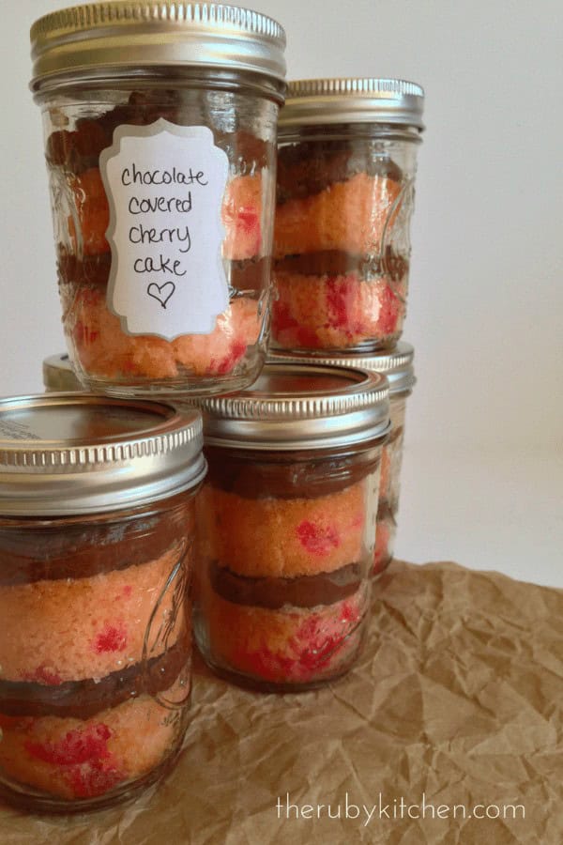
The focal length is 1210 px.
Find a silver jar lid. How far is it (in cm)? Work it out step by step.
Pixel: (299, 409)
Opposite edges: (204, 419), (388, 400)
Size in the image = √((388 − 204)² + (419 − 400)²) = 185 px
Physical size ≈ 6.4 cm
Depth = focal length × physical size ÷ size in the image = 1210 × 6.4 ÷ 185 = 41.9 cm
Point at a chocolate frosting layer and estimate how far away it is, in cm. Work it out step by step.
Pixel: (144, 115)
Opposite edges: (50, 135), (271, 143)
Size in the image = √((271 − 50)² + (143 − 135)²) = 221 px
Physical size ≈ 7.0 cm
Depth = focal length × physical size ÷ size in the image = 1210 × 7.0 ÷ 221 = 38.3 cm
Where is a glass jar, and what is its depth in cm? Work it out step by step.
Pixel: (290, 525)
Opposite edges: (267, 688), (310, 367)
Size in the image = √((310 − 267)² + (688 − 367)²) = 324 px
Physical size ≈ 11.4 cm
Depth = focal length × physical size ÷ size in the image = 1210 × 11.4 ÷ 324 = 42.6 cm
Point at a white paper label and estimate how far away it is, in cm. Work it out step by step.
Pixel: (165, 229)
Opposite edges: (161, 118), (169, 340)
Size in the image = √((169 − 161)² + (340 − 118)²) = 222 px
Physical size ≈ 7.0 cm
Depth = focal length × physical size ÷ size in the image = 1210 × 7.0 ÷ 222 = 38.2 cm
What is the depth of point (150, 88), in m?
0.375
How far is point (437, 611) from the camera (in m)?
0.504
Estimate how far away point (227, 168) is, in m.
0.390
